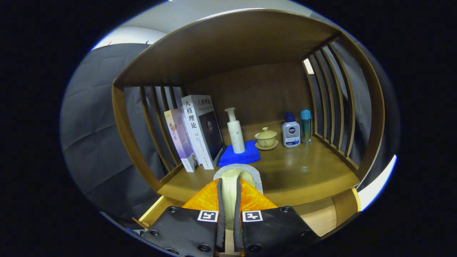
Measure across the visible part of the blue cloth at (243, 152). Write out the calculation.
Real size: about 13.1 cm
Edges: (220, 158), (258, 150)
Size in the image = sqrt((258 - 220)^2 + (158 - 150)^2) = 39 px
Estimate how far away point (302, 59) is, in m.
0.294
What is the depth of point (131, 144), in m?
0.218
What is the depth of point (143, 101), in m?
0.271
